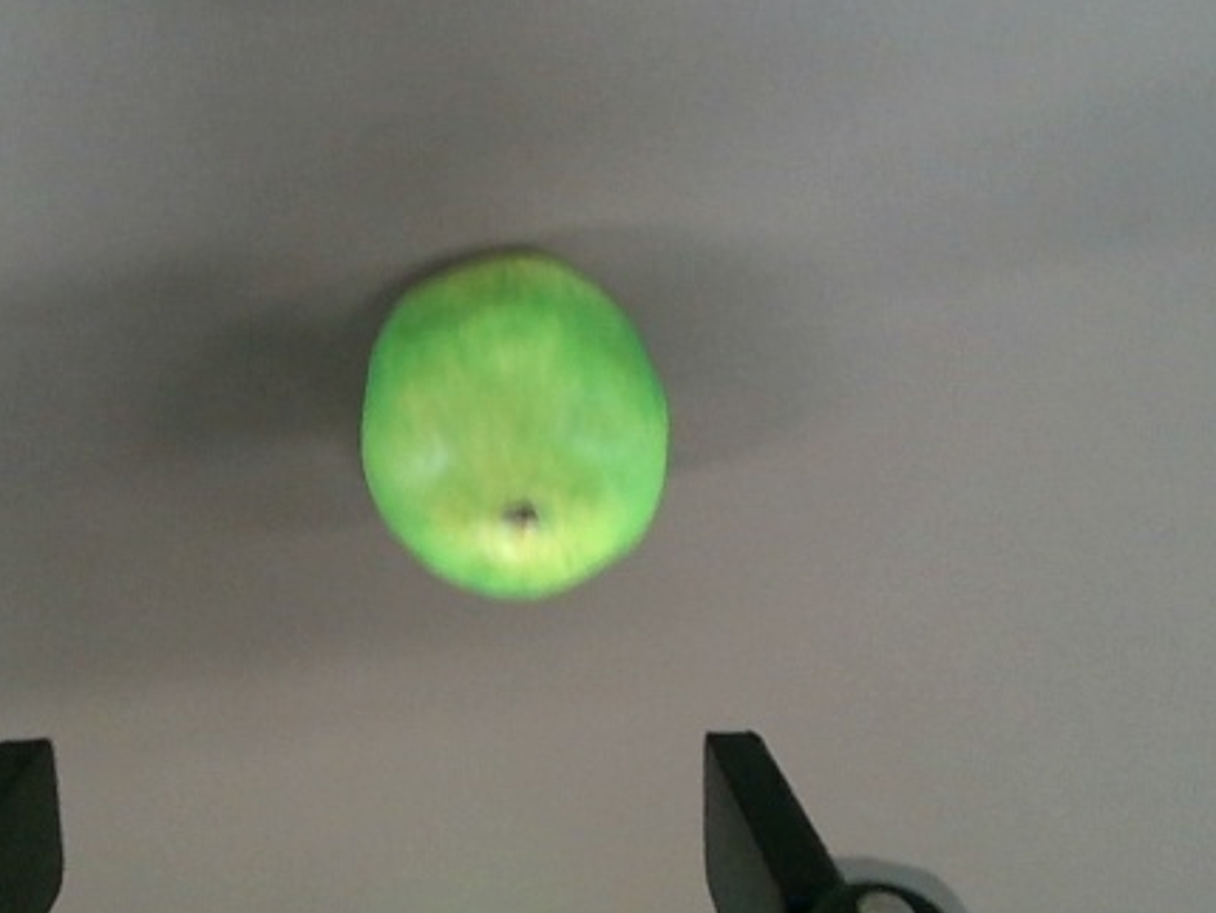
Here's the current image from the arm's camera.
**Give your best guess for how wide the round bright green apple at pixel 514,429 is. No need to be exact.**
0.07 meters

